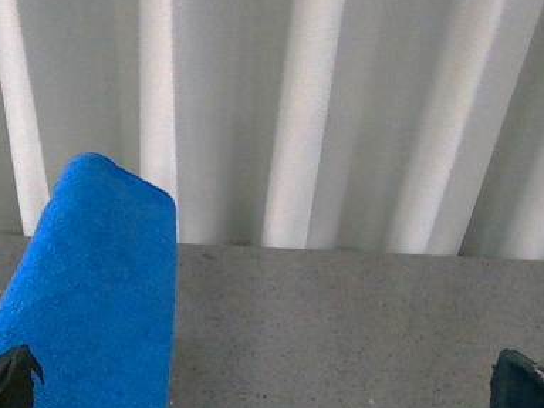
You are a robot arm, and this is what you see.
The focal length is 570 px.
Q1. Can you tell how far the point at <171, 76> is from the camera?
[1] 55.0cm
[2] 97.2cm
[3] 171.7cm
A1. [1]

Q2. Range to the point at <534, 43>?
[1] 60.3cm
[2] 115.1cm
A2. [1]

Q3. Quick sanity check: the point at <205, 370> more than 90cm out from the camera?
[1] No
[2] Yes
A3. [1]

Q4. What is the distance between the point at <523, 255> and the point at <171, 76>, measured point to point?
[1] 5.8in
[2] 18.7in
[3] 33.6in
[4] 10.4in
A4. [2]

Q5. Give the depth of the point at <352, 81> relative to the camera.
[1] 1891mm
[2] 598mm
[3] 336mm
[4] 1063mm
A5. [2]

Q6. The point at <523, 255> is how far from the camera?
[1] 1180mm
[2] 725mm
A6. [2]

